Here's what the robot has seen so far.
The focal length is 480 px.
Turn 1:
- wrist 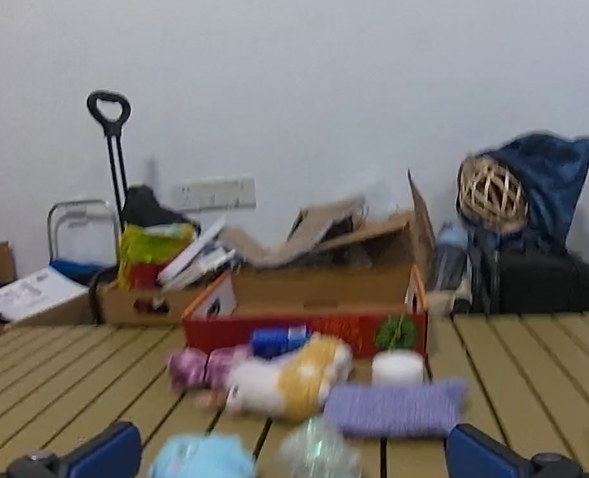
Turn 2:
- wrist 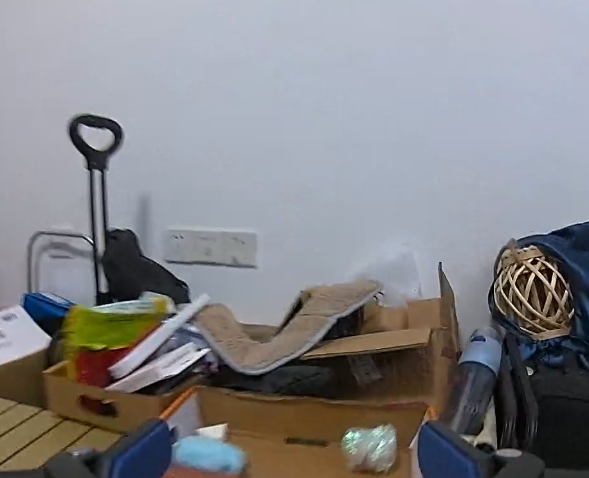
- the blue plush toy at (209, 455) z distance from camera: 49cm.
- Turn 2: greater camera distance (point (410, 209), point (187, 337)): Point (410, 209).
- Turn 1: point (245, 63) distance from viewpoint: 132cm.
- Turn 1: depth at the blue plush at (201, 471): 33cm.
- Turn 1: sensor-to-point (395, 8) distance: 122cm.
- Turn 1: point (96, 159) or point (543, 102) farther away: Point (96, 159).
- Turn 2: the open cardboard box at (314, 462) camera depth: 55cm.
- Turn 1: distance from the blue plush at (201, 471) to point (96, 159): 133cm.
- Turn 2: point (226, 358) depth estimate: 68cm.
